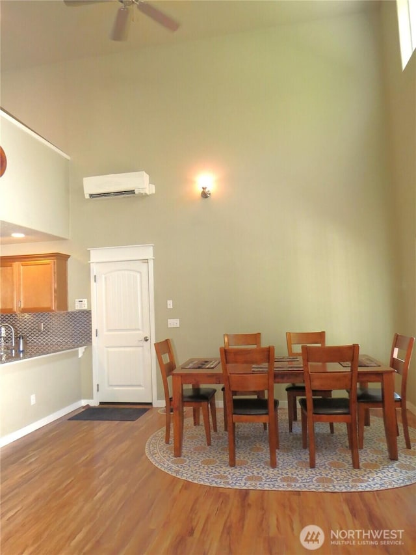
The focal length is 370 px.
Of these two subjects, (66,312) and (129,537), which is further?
(66,312)

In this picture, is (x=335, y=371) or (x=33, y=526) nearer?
(x=33, y=526)

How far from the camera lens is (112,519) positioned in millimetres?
2354

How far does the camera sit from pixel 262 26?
196 inches

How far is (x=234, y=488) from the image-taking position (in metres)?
2.65

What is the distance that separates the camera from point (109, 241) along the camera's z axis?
525cm

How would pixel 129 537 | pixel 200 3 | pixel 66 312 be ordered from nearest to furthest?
pixel 129 537 < pixel 200 3 < pixel 66 312

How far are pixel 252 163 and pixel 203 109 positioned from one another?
105 cm

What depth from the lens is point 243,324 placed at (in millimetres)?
4848

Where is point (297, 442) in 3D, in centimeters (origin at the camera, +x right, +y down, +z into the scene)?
(84, 155, 346)

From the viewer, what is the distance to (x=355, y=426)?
281 cm

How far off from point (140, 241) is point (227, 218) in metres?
1.26

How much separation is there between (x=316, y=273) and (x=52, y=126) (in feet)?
14.5

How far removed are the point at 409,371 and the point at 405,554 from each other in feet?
8.52

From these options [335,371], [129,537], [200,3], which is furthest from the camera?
[200,3]

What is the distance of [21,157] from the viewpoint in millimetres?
4379

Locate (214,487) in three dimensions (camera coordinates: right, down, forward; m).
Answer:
(0.05, 1.53, 2.69)

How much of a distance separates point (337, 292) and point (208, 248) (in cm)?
176

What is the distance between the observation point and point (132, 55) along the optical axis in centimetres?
537

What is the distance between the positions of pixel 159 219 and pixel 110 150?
1.29 metres

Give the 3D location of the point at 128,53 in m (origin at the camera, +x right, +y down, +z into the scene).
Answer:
(-1.16, -3.27, 5.38)

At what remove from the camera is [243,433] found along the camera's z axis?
12.4ft

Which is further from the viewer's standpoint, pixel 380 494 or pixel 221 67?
pixel 221 67
